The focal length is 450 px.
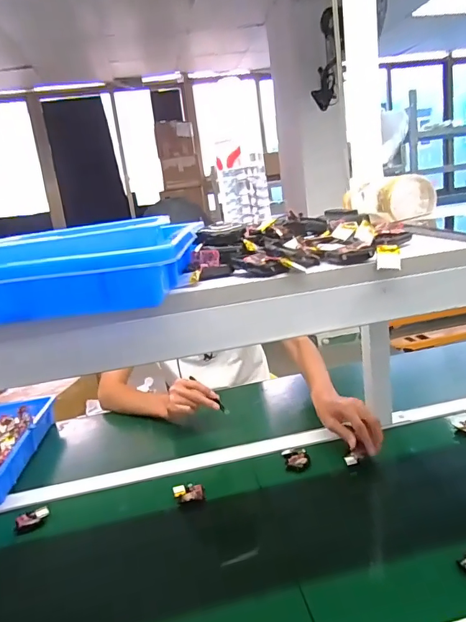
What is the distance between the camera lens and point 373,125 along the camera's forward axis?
76.3cm

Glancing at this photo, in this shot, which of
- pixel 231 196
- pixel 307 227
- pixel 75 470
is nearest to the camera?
pixel 307 227

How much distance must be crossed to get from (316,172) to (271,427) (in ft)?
5.861

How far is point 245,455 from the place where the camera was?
832 mm

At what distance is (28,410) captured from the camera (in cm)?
108.0

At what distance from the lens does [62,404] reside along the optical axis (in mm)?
2379

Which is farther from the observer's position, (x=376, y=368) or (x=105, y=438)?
(x=105, y=438)

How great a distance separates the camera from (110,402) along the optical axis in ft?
3.654

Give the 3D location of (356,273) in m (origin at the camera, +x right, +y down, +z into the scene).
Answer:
(0.107, -0.032, 0.385)

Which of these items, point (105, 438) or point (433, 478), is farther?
point (105, 438)

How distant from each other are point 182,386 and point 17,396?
1.756 metres

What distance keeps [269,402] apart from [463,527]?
70.1 cm

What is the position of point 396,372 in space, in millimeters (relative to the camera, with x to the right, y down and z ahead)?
(483, 183, 1317)

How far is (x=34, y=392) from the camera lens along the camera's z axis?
238.8cm

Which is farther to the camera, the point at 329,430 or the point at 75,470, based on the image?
the point at 75,470

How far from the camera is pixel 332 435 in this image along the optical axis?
0.807m

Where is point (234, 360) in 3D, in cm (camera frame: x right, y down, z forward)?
(0.4, 13.5, 121.7)

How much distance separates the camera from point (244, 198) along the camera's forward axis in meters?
0.628

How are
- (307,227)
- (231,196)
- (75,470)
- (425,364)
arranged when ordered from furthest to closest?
(425,364)
(75,470)
(231,196)
(307,227)

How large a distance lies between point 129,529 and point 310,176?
7.521ft

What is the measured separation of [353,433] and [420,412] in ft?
0.588

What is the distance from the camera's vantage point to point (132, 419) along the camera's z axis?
1.061 m

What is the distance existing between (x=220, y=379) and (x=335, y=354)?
0.426 meters
